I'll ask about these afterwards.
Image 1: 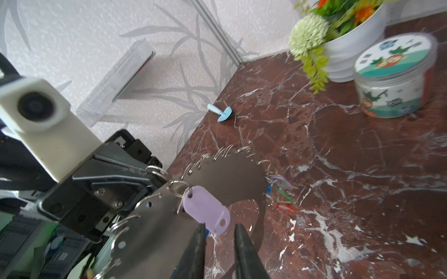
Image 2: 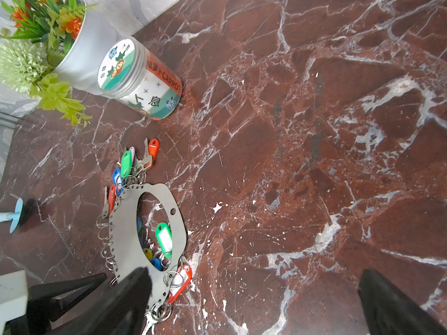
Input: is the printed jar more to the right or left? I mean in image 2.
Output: left
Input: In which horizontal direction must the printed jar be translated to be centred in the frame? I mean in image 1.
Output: left
